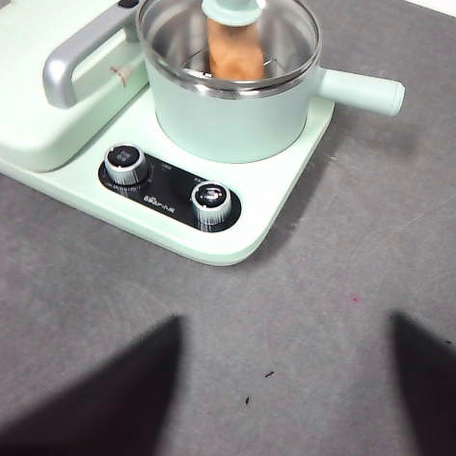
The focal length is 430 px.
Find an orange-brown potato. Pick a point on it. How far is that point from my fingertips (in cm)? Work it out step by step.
Where the fingertips would meet: at (288, 327), depth ~ 12.3 cm
Orange-brown potato: at (236, 49), depth ~ 37.9 cm
Ahead = object depth - fingertip depth = 37.9 - 12.3 = 25.6 cm
Right of the fingertips ~ -4.3 cm
Down from the fingertips ~ -18.0 cm
Straight-line distance = sqrt(ahead**2 + right**2 + down**2) = sqrt(25.6**2 + (-4.3)**2 + (-18.0)**2) = 31.6 cm
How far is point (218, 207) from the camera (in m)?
0.36
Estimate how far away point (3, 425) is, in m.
0.32
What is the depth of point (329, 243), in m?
0.44
